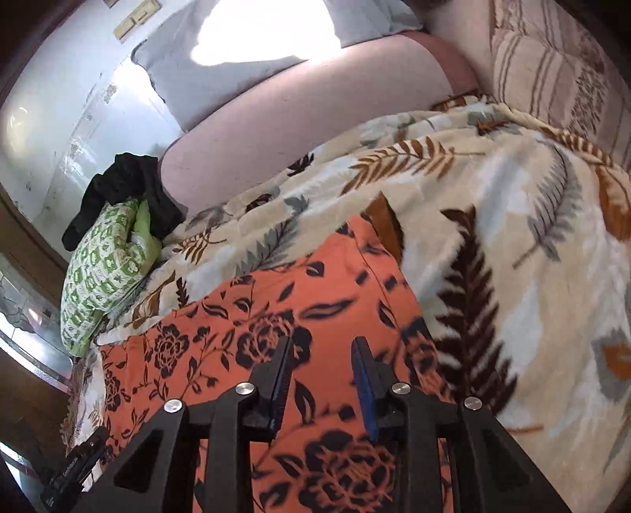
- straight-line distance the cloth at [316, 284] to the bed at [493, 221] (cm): 17.9
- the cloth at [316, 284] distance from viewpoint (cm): 20.3
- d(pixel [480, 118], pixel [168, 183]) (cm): 61.8
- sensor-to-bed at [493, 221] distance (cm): 18.2
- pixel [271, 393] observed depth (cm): 7.7
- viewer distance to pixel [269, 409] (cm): 7.2
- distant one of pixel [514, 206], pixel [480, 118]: pixel [480, 118]
